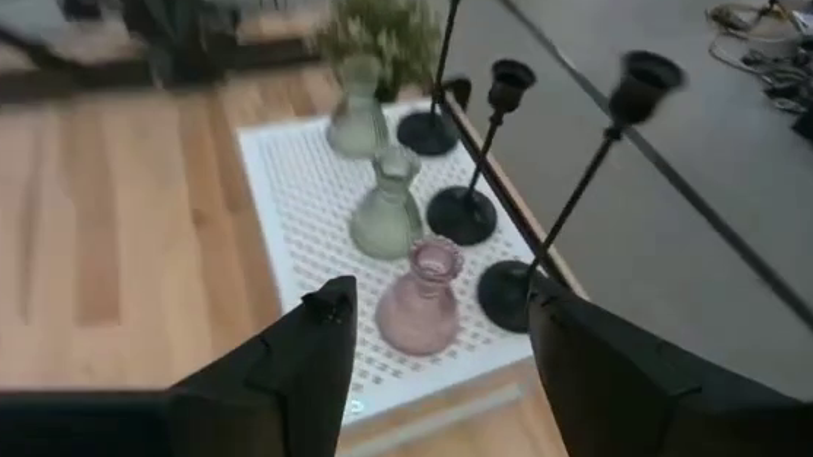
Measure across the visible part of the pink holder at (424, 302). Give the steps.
Real span ≈ 5.9 cm
Edge pixels: (384, 293), (454, 296)
Span in the image = √((454 - 384)² + (296 - 293)²) = 70 px
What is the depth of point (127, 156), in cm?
66.9
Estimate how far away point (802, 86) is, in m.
2.51
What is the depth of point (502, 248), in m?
0.44
